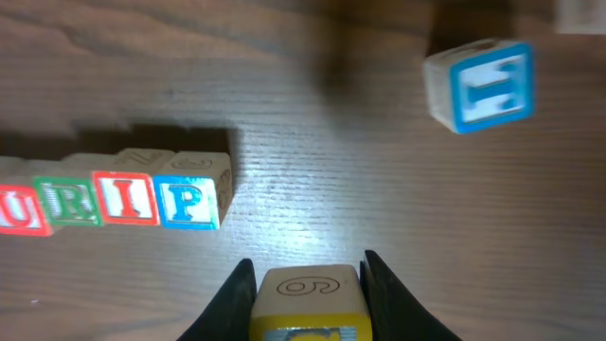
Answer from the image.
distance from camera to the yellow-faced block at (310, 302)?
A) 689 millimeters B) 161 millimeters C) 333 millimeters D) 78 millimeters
D) 78 millimeters
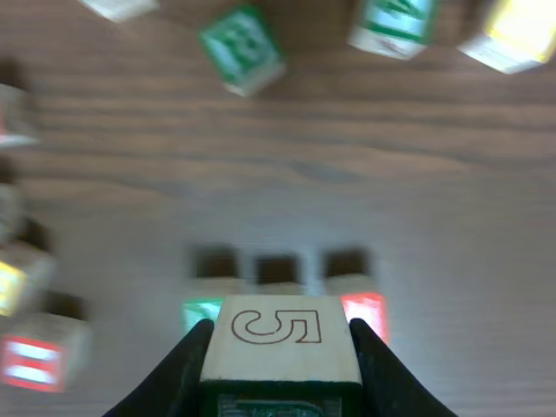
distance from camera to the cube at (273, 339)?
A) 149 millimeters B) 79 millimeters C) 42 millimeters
B) 79 millimeters
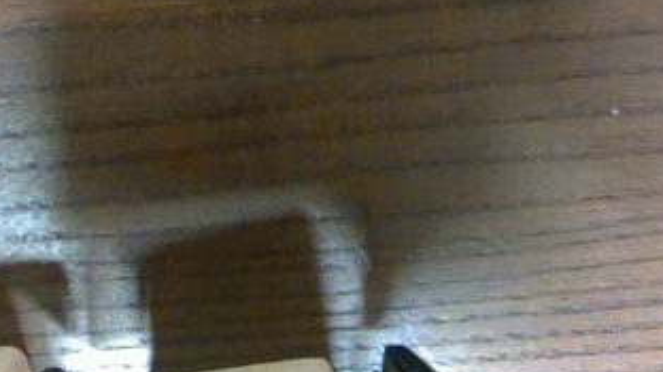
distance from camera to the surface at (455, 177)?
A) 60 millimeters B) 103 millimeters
B) 103 millimeters
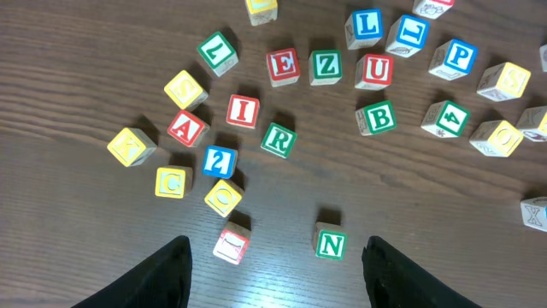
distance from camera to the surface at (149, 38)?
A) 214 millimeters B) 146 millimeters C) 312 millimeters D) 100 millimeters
C) 312 millimeters
